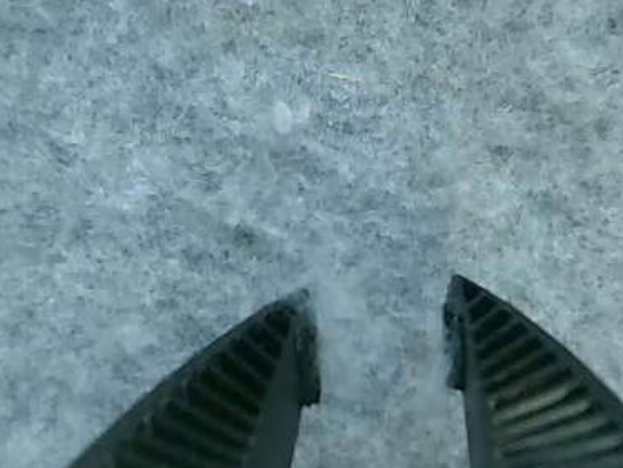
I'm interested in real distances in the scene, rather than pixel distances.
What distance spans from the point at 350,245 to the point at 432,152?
0.02 meters

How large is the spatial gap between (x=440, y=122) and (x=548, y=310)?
37 millimetres

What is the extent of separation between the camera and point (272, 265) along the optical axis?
133 mm

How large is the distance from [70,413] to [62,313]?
0.057 ft

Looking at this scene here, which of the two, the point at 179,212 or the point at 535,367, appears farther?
the point at 179,212

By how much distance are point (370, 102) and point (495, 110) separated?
0.072ft

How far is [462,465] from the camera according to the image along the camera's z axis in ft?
0.42

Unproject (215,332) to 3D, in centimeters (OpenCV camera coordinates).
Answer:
(-1.7, 1.7, 13.4)

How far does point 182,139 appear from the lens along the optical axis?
0.441ft

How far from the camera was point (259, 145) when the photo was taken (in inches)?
5.24

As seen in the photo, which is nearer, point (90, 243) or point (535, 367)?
point (535, 367)

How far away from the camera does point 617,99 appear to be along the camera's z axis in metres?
0.13

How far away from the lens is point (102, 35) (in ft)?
0.45

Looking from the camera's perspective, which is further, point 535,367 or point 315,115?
point 315,115

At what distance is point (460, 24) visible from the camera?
129mm

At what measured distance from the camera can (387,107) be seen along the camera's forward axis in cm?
13.1

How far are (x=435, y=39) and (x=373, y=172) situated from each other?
1.02 inches

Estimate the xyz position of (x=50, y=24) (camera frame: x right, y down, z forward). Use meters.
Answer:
(-0.047, -0.038, 0.137)

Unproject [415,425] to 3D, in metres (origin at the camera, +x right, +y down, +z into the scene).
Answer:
(0.018, 0.033, 0.130)

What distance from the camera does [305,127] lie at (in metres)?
0.13
